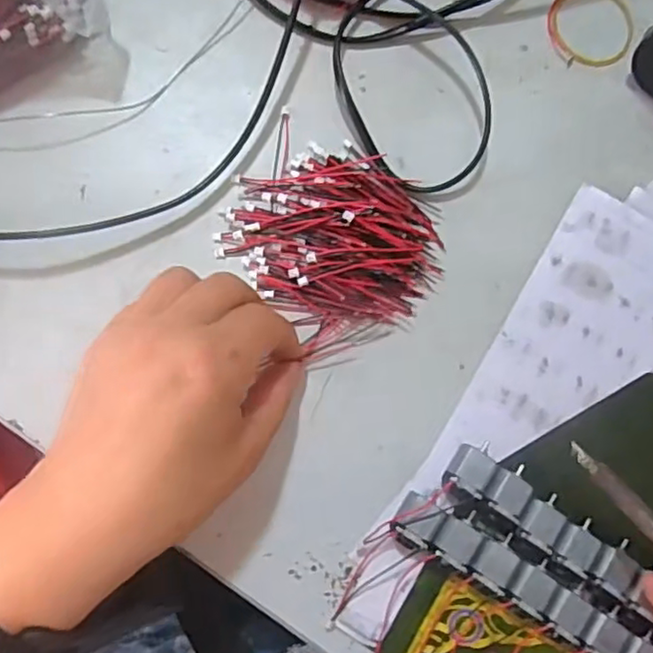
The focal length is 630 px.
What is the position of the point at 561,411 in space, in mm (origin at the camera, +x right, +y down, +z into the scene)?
(114, 41, 305)

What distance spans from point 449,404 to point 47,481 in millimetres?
179

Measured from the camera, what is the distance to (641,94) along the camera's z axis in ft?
1.09

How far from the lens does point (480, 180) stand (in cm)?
32.1

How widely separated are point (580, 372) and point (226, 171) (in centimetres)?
19.8

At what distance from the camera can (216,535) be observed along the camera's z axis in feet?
0.94

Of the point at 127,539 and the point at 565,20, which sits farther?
the point at 565,20

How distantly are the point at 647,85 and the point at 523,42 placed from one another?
0.07 m

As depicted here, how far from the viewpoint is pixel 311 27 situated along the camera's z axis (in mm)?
326

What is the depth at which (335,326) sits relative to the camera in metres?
0.30

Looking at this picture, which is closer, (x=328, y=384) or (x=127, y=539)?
(x=127, y=539)

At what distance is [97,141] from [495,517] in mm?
259

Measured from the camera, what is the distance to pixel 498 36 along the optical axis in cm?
33.6

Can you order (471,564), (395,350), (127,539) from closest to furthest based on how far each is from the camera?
(127,539) < (471,564) < (395,350)

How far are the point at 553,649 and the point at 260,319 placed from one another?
202 millimetres

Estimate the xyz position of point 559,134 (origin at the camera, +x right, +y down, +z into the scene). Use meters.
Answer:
(0.120, -0.099, 0.329)

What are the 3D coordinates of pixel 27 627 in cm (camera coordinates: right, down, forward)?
(-10.2, 10.3, 21.3)

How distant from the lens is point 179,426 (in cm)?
21.7

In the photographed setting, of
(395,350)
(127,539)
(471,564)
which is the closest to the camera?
(127,539)

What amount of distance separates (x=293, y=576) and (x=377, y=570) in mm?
39

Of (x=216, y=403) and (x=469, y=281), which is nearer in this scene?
(x=216, y=403)

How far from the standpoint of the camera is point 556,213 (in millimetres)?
319

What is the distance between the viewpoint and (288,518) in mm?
293
